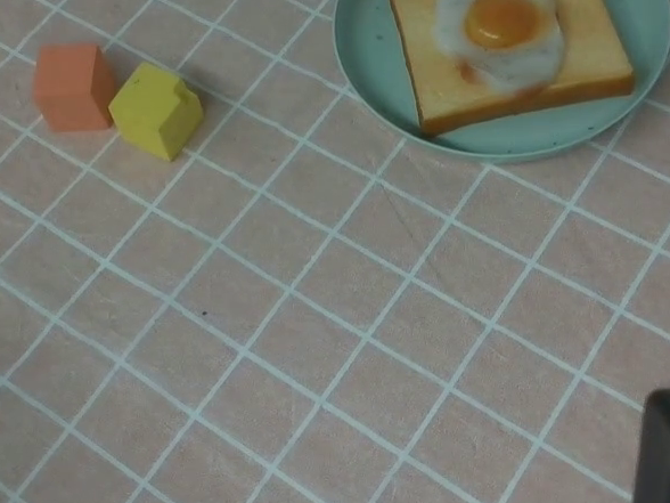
Q: quick q: pixel (311, 338) under 0.9 metres from the cam? Return a boolean.
A: true
Q: Tell me how far it is between pixel (311, 338) and pixel (33, 88). Use meters.
A: about 0.21 metres
Q: distance camera pixel (333, 262)
Use meters.
A: about 0.54 metres
